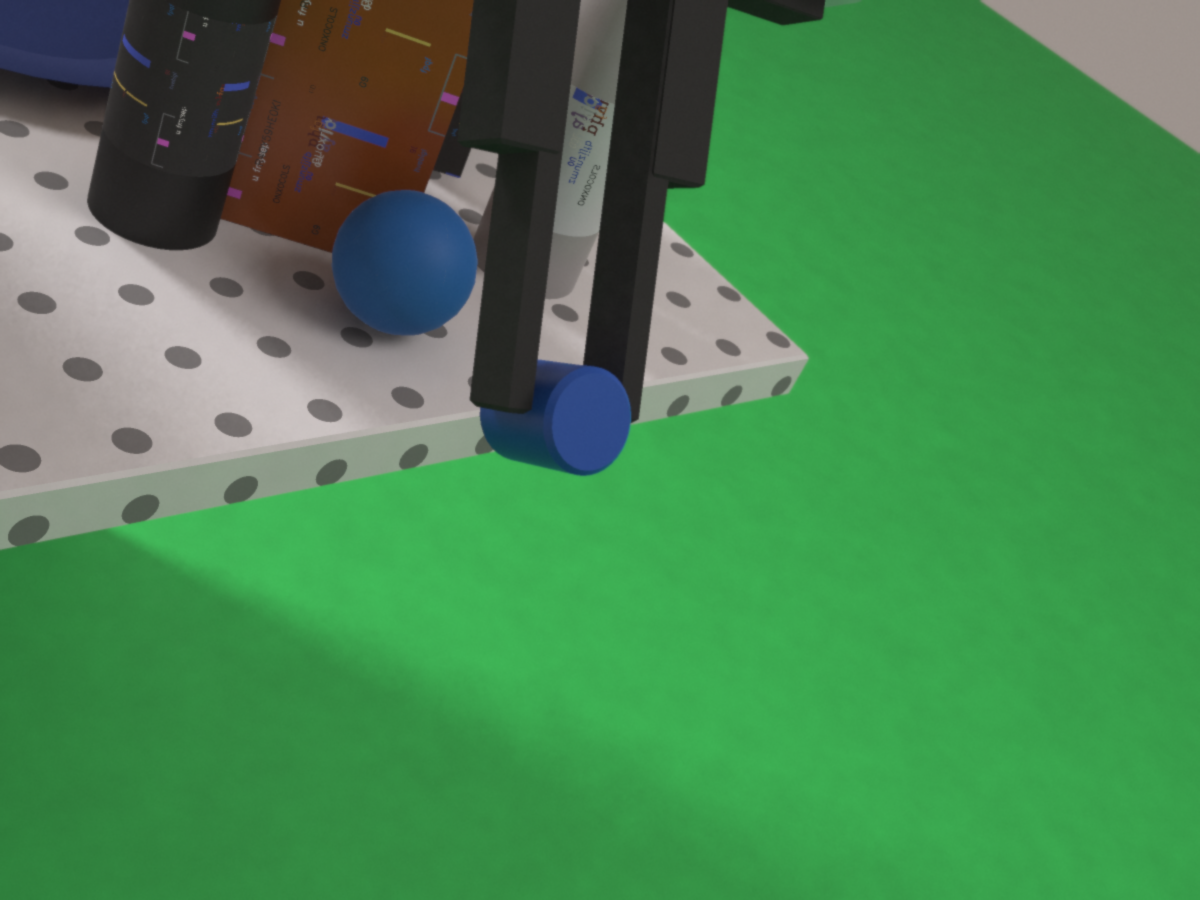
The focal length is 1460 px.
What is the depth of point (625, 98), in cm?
35.6
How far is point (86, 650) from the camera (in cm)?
148.1
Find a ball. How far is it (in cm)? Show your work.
Location: (404, 262)
Opposite edges: (352, 211), (455, 314)
Size in pixels = √((455 - 352)² + (314 - 211)²) = 146 px
Physical size ≈ 6.5 cm
Depth = focal length × physical size / size in pixels = 1460 × 6.5 / 146 = 65.0 cm
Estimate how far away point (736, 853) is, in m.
1.61
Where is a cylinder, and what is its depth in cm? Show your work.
Location: (565, 421)
Opposite edges: (543, 467), (568, 363)
Size in pixels = √((568 - 543)² + (467 - 363)²) = 107 px
Physical size ≈ 2.5 cm
Depth = focal length × physical size / size in pixels = 1460 × 2.5 / 107 = 34.1 cm
